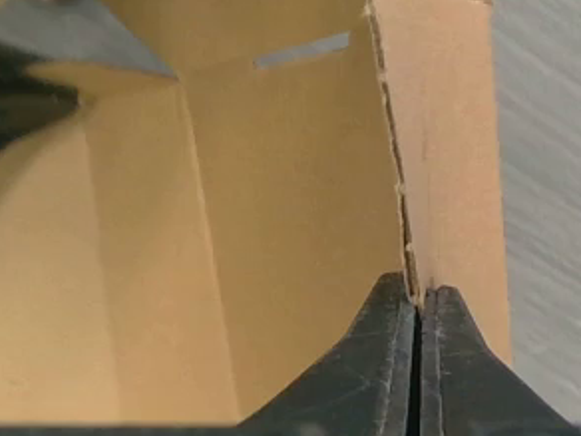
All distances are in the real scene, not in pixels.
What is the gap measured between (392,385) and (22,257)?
277 mm

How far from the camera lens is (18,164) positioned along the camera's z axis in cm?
34.7

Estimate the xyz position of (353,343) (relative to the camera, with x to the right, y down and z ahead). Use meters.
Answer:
(0.009, 0.017, 0.108)

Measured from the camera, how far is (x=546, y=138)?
1.455ft

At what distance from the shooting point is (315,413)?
0.278 feet

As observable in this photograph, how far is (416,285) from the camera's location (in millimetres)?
133

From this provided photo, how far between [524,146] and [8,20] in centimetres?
27.8

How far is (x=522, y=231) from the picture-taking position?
43.4cm

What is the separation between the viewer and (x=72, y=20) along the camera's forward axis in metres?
0.299

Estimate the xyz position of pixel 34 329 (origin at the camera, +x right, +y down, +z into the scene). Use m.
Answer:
(-0.102, 0.045, 0.340)

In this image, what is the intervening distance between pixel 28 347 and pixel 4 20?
130 mm

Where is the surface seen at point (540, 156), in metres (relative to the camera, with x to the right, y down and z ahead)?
(0.147, -0.036, 0.442)

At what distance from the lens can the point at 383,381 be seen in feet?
0.307

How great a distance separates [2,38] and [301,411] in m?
0.235

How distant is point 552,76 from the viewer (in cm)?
45.0

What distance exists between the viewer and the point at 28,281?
1.120 feet
